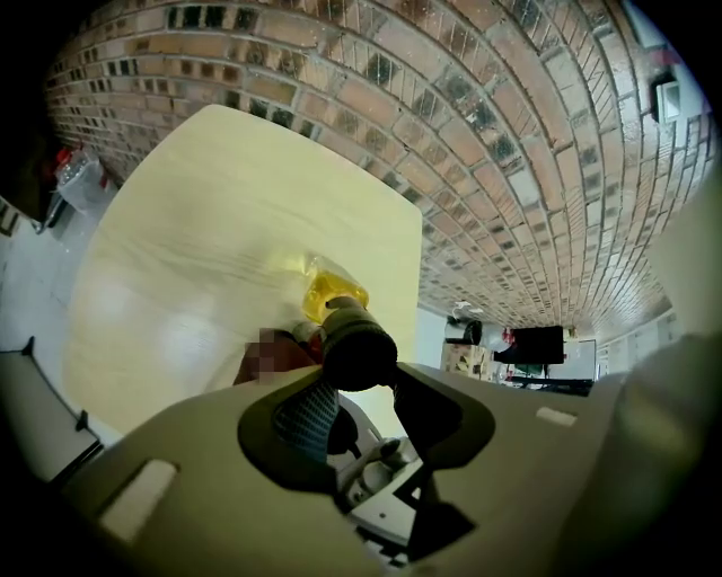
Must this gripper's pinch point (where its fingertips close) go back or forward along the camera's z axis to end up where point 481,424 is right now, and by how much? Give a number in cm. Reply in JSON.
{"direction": "back", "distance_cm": 7.3}

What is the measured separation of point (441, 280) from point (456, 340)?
0.959 meters

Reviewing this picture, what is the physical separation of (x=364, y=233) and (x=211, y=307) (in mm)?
281

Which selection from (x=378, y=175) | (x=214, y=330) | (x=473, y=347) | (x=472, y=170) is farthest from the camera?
(x=473, y=347)

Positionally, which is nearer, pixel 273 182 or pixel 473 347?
pixel 273 182

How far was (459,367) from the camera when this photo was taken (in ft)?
4.245

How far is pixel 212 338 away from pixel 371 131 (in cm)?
44.4

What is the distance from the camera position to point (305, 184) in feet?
0.917

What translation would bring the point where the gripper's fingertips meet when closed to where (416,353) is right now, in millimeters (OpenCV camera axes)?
(436, 540, 1218)

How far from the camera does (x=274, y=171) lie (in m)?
0.252

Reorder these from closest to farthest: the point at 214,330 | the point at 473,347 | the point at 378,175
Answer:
the point at 214,330 < the point at 378,175 < the point at 473,347

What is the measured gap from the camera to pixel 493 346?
4.742 feet

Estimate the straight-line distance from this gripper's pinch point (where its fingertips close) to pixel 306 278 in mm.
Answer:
181

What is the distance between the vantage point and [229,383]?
0.548ft

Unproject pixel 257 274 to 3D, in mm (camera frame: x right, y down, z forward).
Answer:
(-148, -11, 216)

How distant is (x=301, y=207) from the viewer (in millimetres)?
268

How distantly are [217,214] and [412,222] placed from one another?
41.2 centimetres

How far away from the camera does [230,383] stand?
0.168 m

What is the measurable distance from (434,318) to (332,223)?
4.905 ft

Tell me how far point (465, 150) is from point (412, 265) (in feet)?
0.906

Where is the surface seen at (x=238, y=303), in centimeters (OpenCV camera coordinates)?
(-16.5, 2.8, 19.5)

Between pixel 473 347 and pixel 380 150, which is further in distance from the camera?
pixel 473 347

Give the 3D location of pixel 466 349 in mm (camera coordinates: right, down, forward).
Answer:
(909, 599, 1316)

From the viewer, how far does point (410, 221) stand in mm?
415

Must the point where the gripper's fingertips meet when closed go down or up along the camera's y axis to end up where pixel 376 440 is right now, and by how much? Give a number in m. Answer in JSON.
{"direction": "down", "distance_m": 0.087}

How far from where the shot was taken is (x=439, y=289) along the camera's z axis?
3.226 feet

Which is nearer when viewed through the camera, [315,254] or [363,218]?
[315,254]
